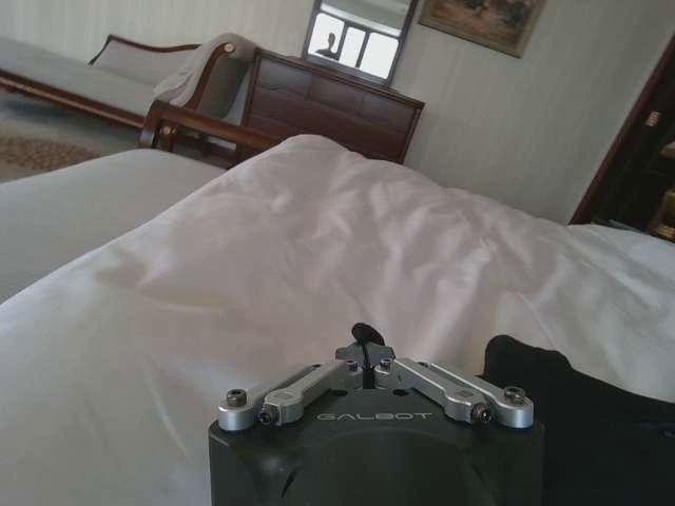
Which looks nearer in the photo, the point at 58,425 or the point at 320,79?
the point at 58,425

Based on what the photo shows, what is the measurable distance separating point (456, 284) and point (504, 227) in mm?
545

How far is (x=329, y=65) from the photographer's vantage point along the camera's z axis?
3.107m

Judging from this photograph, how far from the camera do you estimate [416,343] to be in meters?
0.401

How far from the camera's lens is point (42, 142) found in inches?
92.22

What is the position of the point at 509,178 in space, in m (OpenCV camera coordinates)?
(1.396, -0.653, 3.394)

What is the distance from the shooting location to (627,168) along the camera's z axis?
3.164 metres

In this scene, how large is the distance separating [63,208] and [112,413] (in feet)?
2.545

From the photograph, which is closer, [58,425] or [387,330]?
[58,425]

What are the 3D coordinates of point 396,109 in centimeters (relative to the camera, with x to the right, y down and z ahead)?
(37.7, -99.4, 276.2)

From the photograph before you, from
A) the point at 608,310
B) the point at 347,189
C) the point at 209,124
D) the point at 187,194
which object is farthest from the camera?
the point at 209,124

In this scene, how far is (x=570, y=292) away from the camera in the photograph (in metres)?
0.690

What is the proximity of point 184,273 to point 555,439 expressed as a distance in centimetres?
31.9

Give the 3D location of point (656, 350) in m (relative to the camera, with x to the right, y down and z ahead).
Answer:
(0.431, 0.125, 0.561)

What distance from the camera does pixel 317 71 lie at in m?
2.704

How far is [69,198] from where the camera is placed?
859 mm

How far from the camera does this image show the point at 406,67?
3.124m

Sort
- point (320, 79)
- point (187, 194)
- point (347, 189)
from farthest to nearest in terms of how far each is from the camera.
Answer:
point (320, 79) → point (187, 194) → point (347, 189)

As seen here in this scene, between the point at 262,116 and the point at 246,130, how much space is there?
147.8cm

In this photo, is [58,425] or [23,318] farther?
[23,318]

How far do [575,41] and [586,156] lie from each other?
0.859 meters

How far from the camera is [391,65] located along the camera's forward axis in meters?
3.079

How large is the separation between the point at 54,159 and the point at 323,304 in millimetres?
2364
